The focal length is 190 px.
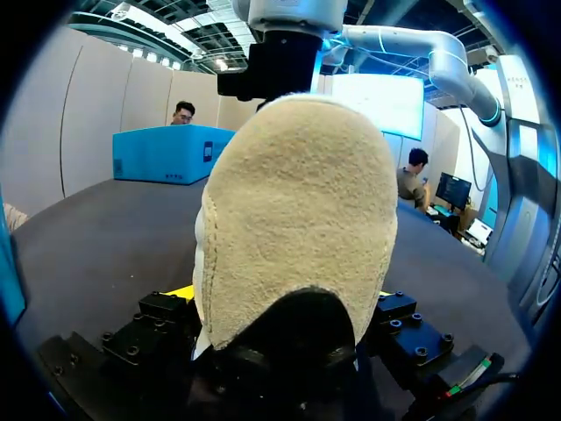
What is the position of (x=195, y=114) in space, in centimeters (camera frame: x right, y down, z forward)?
(-116.3, -141.3, 214.4)

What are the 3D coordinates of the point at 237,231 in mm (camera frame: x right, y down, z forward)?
(-12, 5, 52)

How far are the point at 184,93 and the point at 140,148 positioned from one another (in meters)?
2.339

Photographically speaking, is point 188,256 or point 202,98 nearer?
point 188,256

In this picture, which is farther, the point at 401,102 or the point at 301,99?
the point at 401,102

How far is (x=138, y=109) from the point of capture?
4.466 feet

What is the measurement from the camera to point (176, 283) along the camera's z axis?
12.7 cm

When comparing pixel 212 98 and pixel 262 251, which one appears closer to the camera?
pixel 262 251

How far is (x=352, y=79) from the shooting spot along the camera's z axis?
5.012 feet

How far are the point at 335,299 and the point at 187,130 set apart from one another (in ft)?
1.382

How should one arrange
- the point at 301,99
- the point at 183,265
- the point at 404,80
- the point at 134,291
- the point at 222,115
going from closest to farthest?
the point at 301,99
the point at 134,291
the point at 183,265
the point at 404,80
the point at 222,115

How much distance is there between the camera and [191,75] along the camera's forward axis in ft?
5.972

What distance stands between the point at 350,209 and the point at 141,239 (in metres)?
0.217

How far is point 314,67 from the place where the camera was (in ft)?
0.452

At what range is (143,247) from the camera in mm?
157

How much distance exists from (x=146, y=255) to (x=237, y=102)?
267.7 centimetres

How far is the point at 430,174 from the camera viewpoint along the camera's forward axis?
1.836 metres

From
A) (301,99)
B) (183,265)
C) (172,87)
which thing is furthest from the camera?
(172,87)

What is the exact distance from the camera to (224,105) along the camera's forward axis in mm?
2298

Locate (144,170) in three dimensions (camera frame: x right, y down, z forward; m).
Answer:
(-0.349, -0.115, 0.379)

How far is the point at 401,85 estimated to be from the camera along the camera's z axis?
3.841 ft

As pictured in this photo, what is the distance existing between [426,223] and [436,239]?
105 millimetres

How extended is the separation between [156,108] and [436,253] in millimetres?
2674
